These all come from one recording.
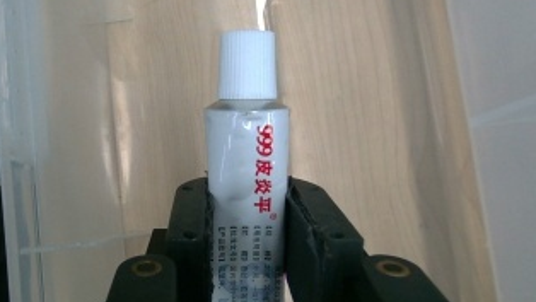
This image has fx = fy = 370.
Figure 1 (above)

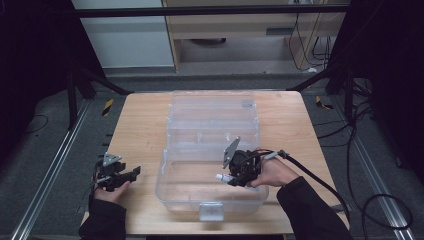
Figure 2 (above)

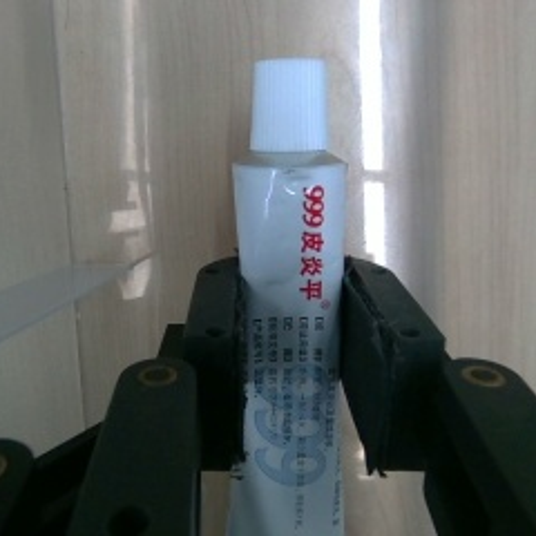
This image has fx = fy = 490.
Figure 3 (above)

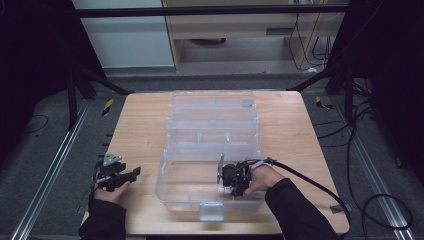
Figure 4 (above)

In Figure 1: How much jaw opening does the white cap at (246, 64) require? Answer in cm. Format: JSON {"result_cm": 1.3}
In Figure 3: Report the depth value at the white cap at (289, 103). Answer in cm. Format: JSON {"result_cm": 8.5}
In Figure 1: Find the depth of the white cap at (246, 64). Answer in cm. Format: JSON {"result_cm": 8.7}
